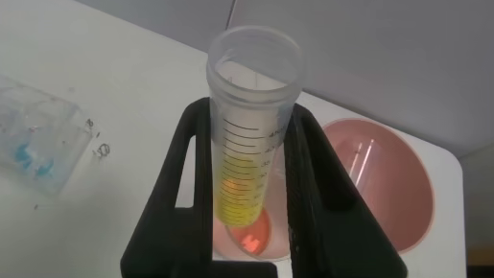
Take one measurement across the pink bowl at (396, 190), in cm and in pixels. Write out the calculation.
True span ~ 13.7 cm
Edges: (355, 119), (424, 234)
Span in the image = sqrt((424 - 355)**2 + (234 - 119)**2) = 134 px
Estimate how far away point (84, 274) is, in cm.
30.9
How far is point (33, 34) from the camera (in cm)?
41.6
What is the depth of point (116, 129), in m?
0.379
